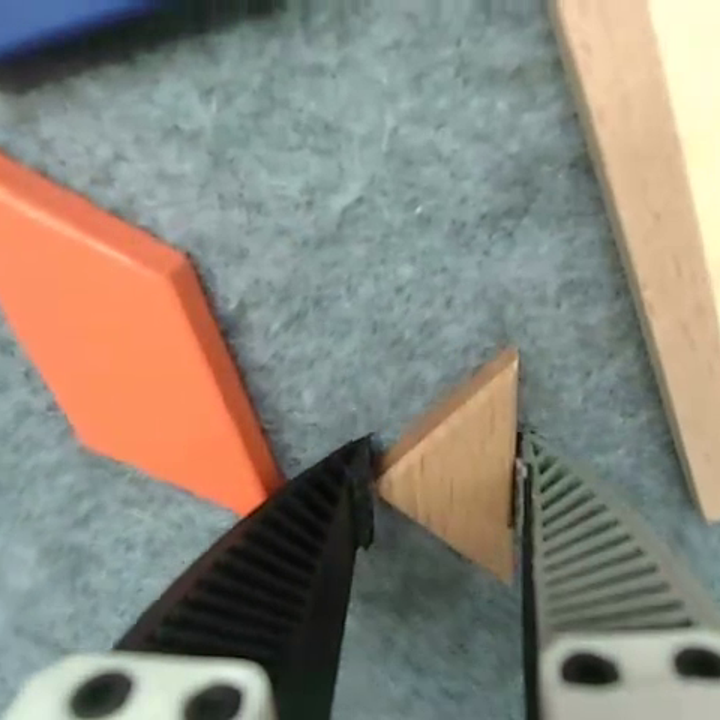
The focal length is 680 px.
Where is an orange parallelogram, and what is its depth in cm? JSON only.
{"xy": [110, 321], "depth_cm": 9.4}
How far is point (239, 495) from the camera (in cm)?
11.2
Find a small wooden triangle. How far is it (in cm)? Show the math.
Position in the image: (462, 464)
Edges: (382, 462), (514, 465)
Apparent size = sqrt((514 - 382)^2 + (465 - 462)^2) = 132 px
Real size: about 2.2 cm
Depth = focal length * real size / apparent size = 680 * 2.2 / 132 = 11.3 cm
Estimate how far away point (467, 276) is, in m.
0.102
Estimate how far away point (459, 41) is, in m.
0.085
